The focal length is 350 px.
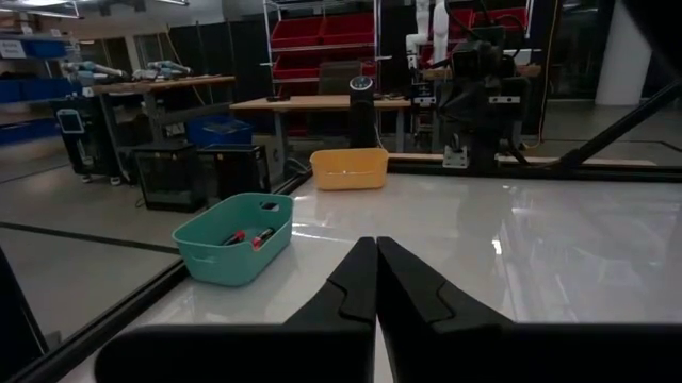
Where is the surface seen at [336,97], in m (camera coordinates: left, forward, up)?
(0.070, 3.380, 0.955)

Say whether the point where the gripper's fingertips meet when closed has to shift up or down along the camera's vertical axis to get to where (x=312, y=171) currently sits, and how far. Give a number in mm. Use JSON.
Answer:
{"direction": "up", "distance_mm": 65}

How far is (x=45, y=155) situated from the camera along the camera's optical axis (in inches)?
162.06

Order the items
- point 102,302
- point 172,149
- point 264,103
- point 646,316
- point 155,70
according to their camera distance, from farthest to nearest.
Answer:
point 155,70 → point 264,103 → point 172,149 → point 102,302 → point 646,316

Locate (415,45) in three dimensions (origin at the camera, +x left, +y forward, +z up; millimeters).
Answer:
(-566, 2714, 1182)

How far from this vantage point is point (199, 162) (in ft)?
9.447

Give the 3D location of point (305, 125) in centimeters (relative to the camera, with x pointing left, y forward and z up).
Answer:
(40.7, 368.9, 74.5)

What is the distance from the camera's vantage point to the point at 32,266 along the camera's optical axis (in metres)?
2.136

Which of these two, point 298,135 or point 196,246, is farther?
point 298,135

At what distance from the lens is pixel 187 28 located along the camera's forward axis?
4.445 metres

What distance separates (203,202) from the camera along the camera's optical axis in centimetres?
295.4

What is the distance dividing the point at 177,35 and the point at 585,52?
5.332 meters

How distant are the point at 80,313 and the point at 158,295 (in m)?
1.747

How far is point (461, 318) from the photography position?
5.9cm

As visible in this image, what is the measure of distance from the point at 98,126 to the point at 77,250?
1.795 metres

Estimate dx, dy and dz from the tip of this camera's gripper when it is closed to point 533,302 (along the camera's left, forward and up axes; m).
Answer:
(-0.184, 0.241, -0.092)

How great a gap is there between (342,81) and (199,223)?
3.401m

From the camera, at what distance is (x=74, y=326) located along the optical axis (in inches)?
62.71

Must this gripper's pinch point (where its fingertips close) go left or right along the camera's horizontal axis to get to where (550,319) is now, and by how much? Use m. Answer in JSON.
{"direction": "right", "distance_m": 0.188}

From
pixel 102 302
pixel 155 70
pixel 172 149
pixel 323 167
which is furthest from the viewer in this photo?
pixel 155 70

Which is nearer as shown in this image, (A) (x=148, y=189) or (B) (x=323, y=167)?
(B) (x=323, y=167)

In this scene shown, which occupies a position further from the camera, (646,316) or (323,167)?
(323,167)

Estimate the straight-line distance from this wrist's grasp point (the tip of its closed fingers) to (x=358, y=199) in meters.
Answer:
0.533

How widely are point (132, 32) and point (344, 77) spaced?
10.108 feet

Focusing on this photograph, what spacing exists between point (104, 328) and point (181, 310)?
69 millimetres

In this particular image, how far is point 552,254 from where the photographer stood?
0.430 m

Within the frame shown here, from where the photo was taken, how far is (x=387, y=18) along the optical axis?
356.3 cm
